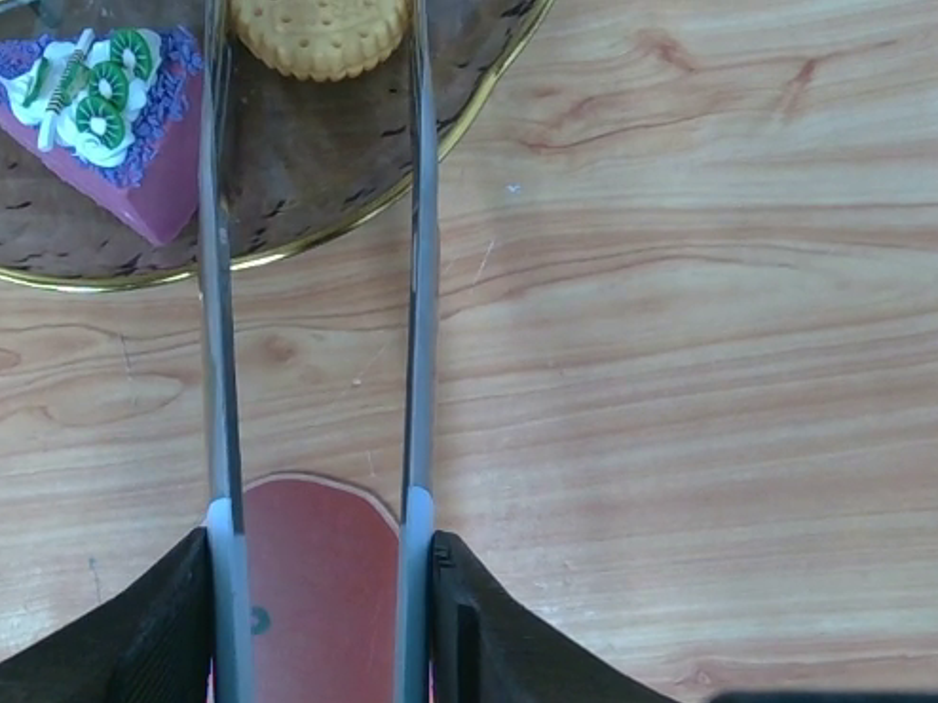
Would shifting the purple cake near (x=92, y=99) to the right, in the camera's view, reduce its clearance from the orange cookie near (x=319, y=38)?
yes
Suppose the picture is mirrored top-to-bottom. Is the orange cookie near (x=319, y=38) then to the right or left of the purple cake near (x=92, y=99)?
right
